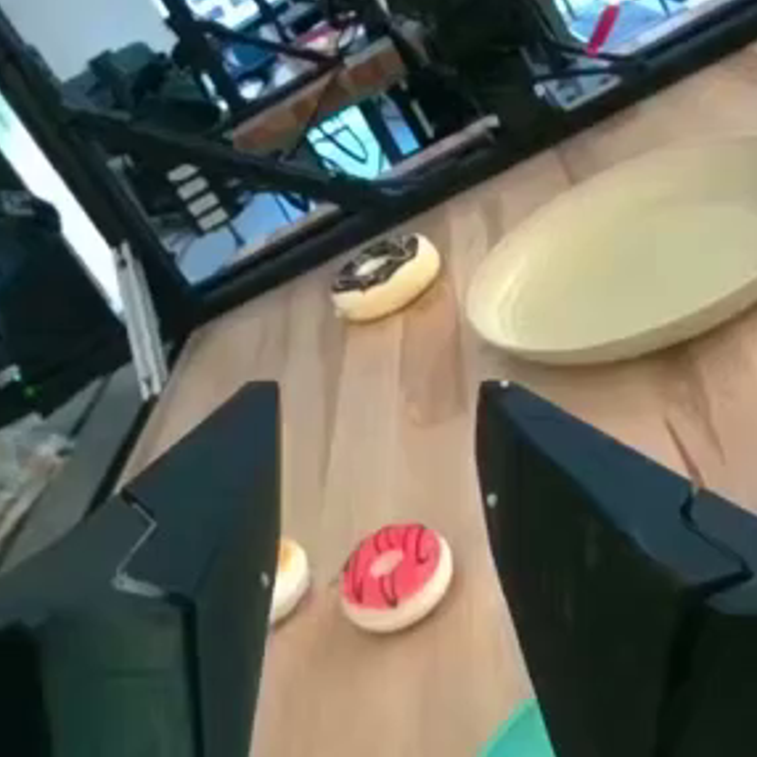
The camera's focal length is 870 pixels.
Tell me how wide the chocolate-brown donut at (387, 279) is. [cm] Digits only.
8.3

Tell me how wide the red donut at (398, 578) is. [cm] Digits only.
5.0

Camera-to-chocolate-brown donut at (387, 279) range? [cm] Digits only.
60.5

